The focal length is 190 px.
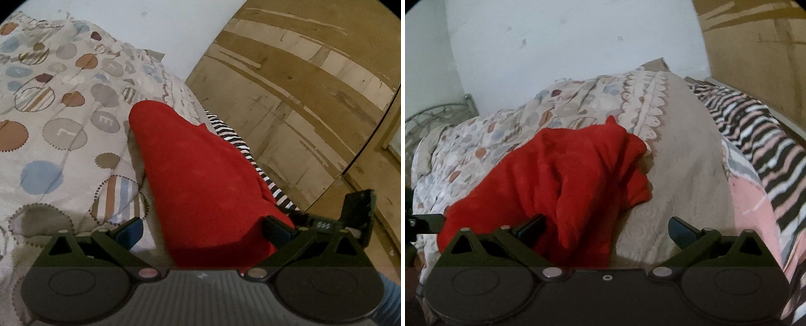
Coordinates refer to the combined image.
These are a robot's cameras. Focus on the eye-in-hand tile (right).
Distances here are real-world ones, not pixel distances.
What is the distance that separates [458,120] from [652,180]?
208.8cm

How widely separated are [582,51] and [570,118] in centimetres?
104.8

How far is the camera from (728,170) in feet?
0.73

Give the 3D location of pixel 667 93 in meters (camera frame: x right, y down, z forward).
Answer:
(0.163, -0.218, 0.461)

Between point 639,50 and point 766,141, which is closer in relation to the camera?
point 766,141

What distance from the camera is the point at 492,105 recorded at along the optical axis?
1596mm

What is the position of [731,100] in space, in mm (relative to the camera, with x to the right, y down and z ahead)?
(326, -190, 390)

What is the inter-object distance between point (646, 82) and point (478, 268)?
1.955ft

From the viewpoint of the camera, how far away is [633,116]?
41.0 centimetres

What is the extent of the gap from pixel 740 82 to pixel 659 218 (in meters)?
0.96

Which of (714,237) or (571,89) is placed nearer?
(714,237)

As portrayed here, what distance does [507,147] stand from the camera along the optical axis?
1.747 ft

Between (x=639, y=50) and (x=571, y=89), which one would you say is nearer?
(x=571, y=89)

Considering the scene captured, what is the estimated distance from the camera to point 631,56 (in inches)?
46.39

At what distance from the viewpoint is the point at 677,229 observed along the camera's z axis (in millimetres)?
110

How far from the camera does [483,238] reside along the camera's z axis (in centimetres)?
7.1

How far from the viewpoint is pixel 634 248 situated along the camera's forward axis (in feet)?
0.49
